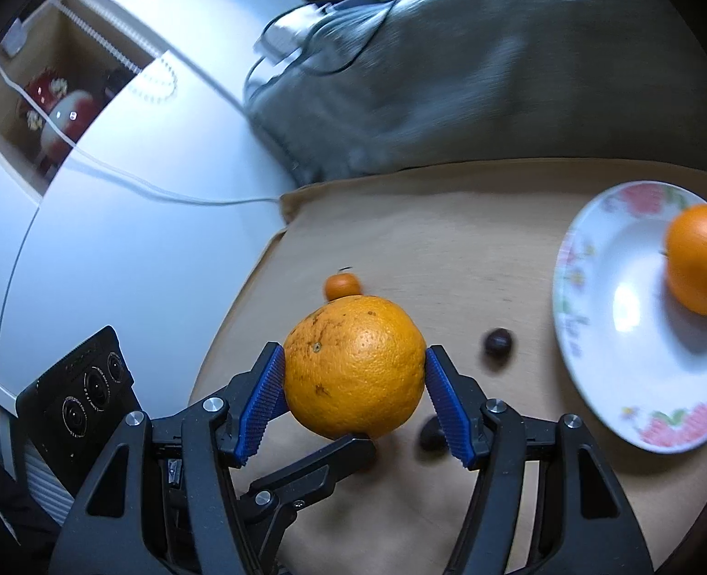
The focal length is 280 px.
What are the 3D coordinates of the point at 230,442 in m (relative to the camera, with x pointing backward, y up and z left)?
(-0.065, -0.044, 0.034)

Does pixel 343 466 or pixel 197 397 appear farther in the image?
pixel 197 397

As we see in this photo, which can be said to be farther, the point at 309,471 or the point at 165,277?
the point at 165,277

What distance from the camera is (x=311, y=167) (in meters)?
0.418

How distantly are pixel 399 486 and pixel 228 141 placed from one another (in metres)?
0.489

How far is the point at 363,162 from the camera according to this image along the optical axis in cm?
34.5

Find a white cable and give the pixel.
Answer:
(165, 194)

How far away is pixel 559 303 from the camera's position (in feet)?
0.445

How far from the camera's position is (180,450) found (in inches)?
2.44

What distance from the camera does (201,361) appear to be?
0.413 meters

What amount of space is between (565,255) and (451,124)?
5.87 inches

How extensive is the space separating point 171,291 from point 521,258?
442mm

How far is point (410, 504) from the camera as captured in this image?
5.90 inches

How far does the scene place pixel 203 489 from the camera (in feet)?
0.147

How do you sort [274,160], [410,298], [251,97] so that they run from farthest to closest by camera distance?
1. [274,160]
2. [251,97]
3. [410,298]

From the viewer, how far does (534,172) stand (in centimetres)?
20.5

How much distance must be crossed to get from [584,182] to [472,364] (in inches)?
7.17

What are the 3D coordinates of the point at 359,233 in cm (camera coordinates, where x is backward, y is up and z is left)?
(-34.0, 6.6, -0.8)

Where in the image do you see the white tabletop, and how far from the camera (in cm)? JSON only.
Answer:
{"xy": [134, 273], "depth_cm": 31.8}
